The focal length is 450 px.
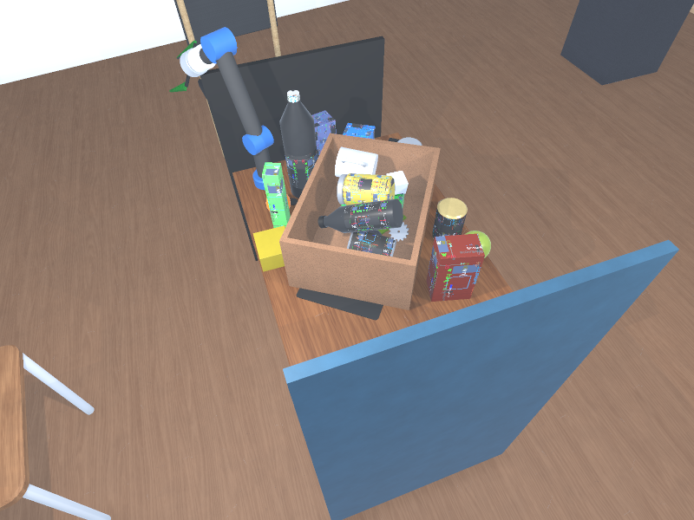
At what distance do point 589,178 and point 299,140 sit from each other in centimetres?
175.7

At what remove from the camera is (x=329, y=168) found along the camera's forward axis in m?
1.221

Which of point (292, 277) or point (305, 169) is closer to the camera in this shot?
point (292, 277)

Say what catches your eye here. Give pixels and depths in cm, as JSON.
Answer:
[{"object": "can", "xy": [449, 217], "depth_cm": 108.8}, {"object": "box", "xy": [270, 248], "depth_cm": 111.4}, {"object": "mug", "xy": [355, 162], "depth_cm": 109.1}]

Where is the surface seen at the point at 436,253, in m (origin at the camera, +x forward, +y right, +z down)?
(0.968, 0.195, -0.014)

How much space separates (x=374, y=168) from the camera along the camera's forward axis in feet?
3.762

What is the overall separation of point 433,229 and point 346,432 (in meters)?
0.615

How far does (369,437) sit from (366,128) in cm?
91.2

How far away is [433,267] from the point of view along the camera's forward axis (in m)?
1.013

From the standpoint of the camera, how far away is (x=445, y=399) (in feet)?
2.589

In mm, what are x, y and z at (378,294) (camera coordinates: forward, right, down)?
(1032, 73, 79)

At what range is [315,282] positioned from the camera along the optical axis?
3.480 feet

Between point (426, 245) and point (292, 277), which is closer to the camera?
point (292, 277)

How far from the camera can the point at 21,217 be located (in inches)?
86.12

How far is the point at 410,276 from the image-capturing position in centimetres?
95.0

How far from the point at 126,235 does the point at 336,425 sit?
1.773 metres

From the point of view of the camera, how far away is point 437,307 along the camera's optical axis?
3.461 ft

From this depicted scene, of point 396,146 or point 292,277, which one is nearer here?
point 292,277
